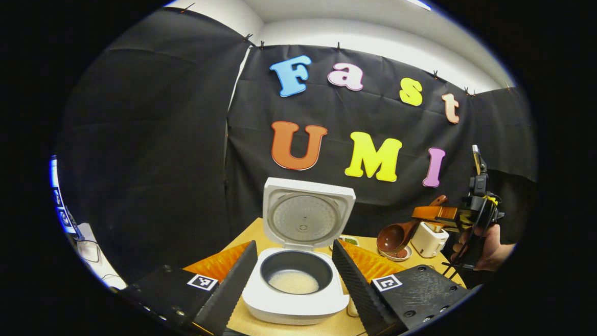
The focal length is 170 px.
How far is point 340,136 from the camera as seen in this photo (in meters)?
0.898

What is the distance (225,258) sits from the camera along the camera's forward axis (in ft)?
0.325

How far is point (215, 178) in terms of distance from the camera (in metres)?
0.874

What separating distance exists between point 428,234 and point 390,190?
386 millimetres

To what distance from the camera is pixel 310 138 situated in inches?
36.09

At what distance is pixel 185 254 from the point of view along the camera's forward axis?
0.635 metres

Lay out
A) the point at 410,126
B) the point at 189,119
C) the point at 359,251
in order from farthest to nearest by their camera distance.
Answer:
the point at 410,126 > the point at 189,119 > the point at 359,251

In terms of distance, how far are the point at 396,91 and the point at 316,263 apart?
1.117 meters

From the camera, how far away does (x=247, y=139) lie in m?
0.931

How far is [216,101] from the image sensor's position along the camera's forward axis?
775 mm

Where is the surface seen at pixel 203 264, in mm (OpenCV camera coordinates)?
(-70, 78, 83)

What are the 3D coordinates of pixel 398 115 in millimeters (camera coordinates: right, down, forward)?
(612, -373, 817)

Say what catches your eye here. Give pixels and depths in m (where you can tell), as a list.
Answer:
- holder [428,238]: 0.523 m
- cooker [294,293]: 0.264 m
- spoon [396,235]

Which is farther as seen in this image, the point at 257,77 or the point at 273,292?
the point at 257,77

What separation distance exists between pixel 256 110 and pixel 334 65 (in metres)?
0.603

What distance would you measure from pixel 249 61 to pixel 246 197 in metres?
1.051

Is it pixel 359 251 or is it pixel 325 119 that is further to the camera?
pixel 325 119

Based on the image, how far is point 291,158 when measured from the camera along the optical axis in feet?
3.063
